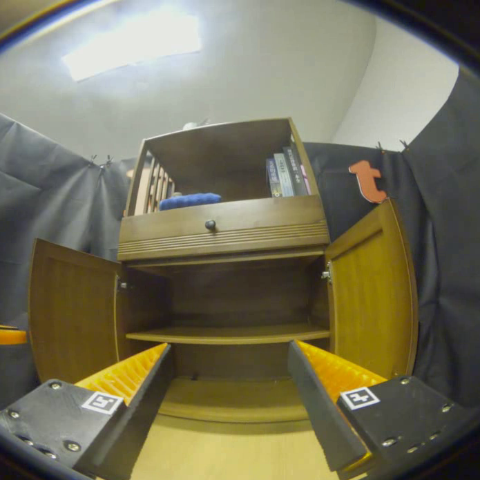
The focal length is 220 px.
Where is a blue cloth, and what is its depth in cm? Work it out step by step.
Position in the image: (197, 199)
Edges: (159, 205), (220, 196)
Size in pixels = sqrt((220 - 159)^2 + (205 - 196)^2) = 62 px
True size: about 17.5 cm
Distance from the camera = focal length * true size / size in pixels = 220 * 17.5 / 62 = 62.1 cm
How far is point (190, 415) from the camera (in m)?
0.47
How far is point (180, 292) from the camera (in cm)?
86.1
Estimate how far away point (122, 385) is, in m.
0.08
